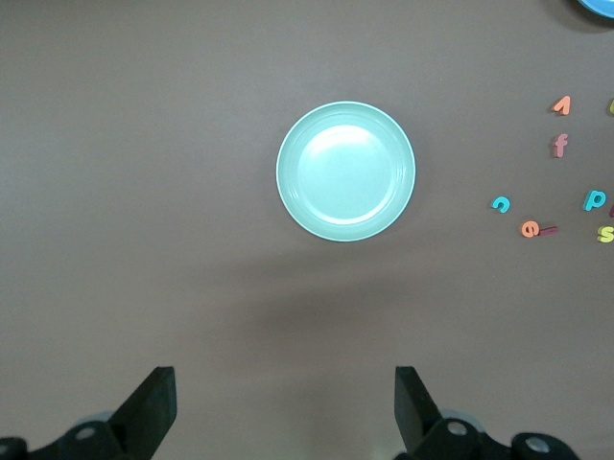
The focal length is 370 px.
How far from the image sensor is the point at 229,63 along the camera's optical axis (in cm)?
52.6

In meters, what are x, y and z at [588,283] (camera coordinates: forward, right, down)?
(0.580, 0.439, 0.077)

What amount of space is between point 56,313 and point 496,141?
2.409 ft

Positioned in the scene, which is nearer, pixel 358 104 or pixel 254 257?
pixel 358 104

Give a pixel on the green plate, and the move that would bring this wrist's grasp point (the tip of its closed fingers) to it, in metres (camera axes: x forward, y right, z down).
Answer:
[346,171], offset (0.381, 0.064, -0.155)

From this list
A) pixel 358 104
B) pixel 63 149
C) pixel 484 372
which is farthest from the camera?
pixel 484 372

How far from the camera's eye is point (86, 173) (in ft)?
1.817

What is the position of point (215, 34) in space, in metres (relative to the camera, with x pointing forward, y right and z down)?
(0.519, -0.133, -0.282)

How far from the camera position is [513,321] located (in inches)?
23.28

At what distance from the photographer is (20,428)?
2.060 feet

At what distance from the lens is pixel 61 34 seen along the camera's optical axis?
1.706ft

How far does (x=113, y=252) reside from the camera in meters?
0.575

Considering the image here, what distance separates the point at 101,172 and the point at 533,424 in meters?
0.807

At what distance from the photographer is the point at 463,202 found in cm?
55.9

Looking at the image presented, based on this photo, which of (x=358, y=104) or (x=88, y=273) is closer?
(x=358, y=104)

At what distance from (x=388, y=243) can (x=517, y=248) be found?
201mm

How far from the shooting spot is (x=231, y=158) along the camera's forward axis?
54.9 centimetres

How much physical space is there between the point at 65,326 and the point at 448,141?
66.6cm
